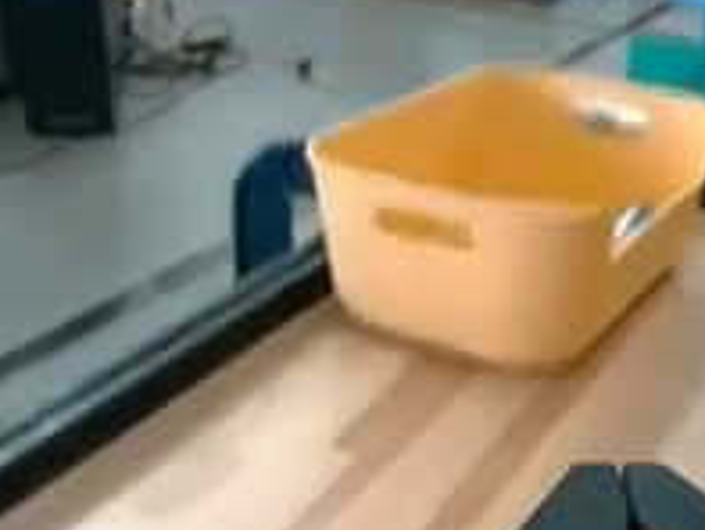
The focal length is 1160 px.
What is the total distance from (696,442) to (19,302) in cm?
225.6

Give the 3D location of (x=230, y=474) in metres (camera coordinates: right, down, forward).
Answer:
(-0.042, 0.075, 0.423)

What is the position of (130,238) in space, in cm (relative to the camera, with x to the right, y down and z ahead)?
(-51.6, -6.1, 287.7)

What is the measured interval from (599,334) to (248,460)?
0.577 ft

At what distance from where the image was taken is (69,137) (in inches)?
140.00

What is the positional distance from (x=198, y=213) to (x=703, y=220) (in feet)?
8.022

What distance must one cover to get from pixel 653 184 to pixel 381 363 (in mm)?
191

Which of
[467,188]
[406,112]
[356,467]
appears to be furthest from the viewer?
[467,188]

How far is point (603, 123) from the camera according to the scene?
61.6cm

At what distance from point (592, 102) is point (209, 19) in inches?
168.85

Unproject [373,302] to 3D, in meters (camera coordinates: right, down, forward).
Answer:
(0.011, 0.016, 0.500)

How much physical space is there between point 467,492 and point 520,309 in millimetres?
87

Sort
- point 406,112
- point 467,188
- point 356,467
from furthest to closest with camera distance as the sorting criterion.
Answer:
point 467,188 → point 406,112 → point 356,467

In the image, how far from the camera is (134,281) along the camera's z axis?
103.83 inches

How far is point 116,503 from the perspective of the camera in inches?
16.06

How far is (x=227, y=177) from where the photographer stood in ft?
10.671

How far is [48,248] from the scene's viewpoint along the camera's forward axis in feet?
9.205

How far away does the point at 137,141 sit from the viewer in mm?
3531

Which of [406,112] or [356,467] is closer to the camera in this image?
[356,467]

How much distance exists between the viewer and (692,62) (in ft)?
5.396

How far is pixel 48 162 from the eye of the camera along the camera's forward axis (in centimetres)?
335.8

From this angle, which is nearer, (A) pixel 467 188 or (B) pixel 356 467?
(B) pixel 356 467
